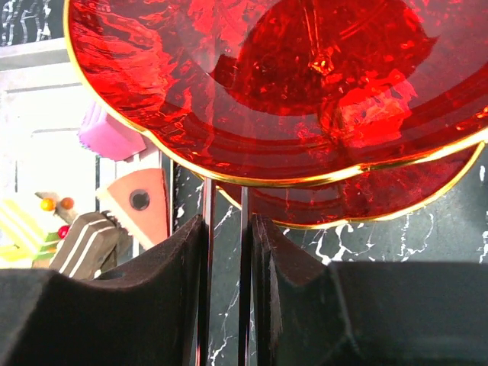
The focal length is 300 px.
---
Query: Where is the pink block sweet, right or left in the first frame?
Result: Left
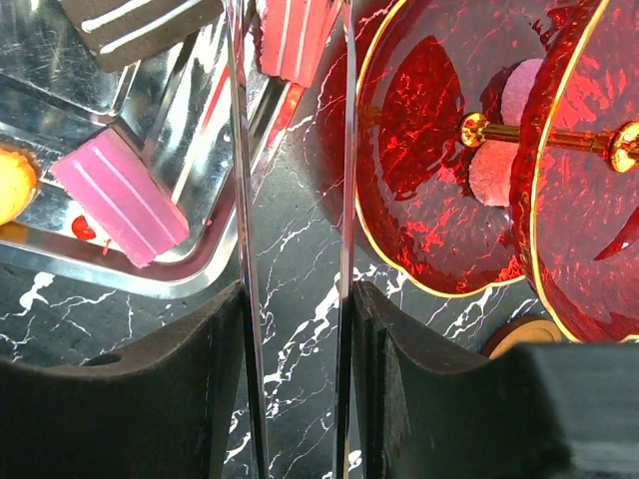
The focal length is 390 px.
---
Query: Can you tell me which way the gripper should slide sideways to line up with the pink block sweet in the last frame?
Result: Left
